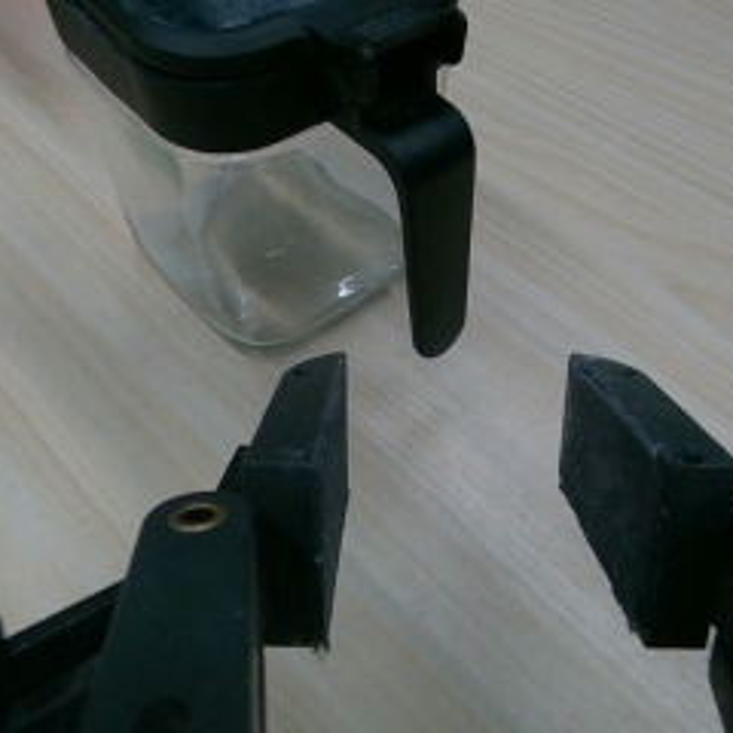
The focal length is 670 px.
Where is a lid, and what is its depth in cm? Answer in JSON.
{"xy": [236, 71], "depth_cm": 11.2}
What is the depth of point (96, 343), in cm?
18.1
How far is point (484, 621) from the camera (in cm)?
14.4
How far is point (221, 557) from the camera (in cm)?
6.3
